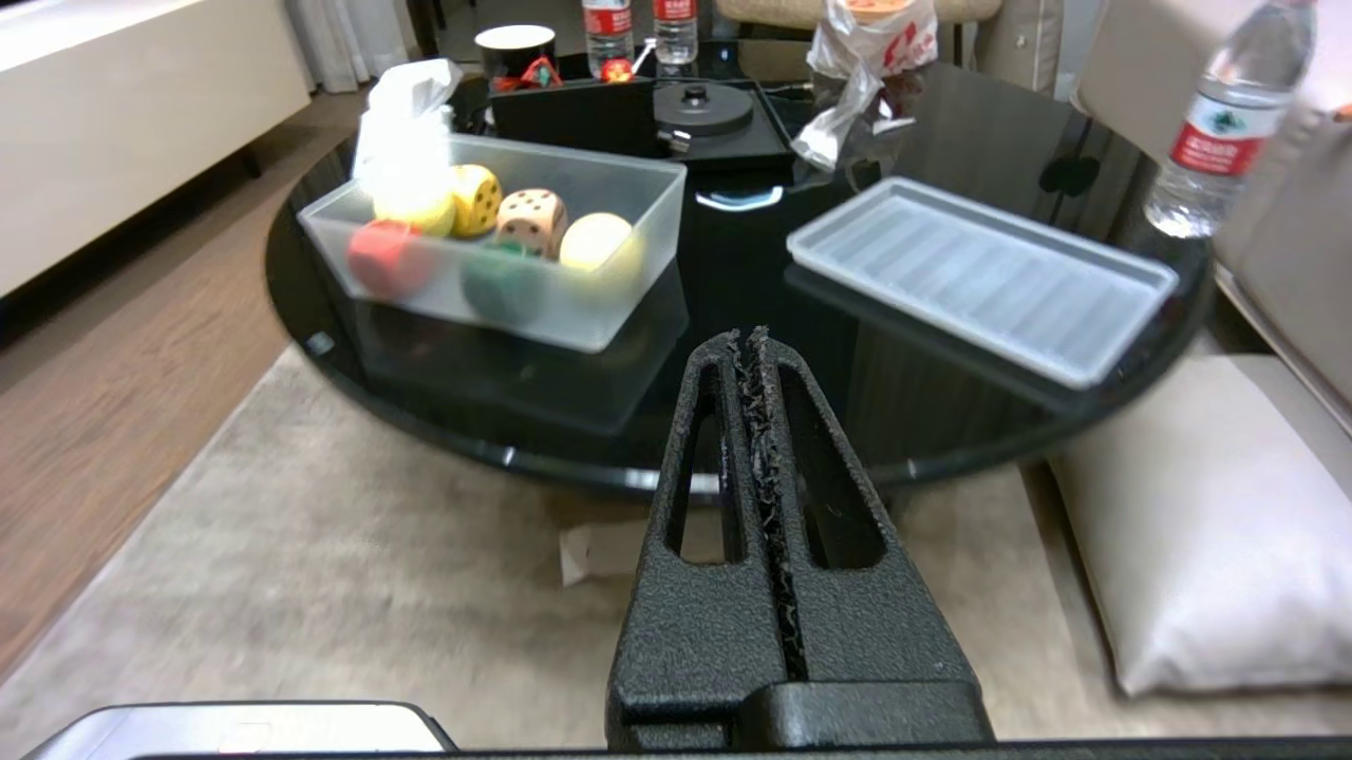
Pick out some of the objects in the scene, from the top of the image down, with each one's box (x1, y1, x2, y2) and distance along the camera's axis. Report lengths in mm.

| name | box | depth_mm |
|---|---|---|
| plastic water bottle | [1145, 0, 1316, 238] | 540 |
| black cup | [475, 25, 560, 92] | 755 |
| translucent plastic box | [298, 134, 686, 353] | 486 |
| yellow dice | [451, 165, 503, 238] | 608 |
| yellow ball | [373, 172, 456, 236] | 567 |
| translucent plastic tray | [788, 178, 1178, 388] | 540 |
| wooden dice | [495, 189, 568, 261] | 566 |
| yellow ball | [559, 213, 634, 271] | 515 |
| red block | [348, 220, 434, 300] | 516 |
| white cushion | [1053, 357, 1352, 695] | 729 |

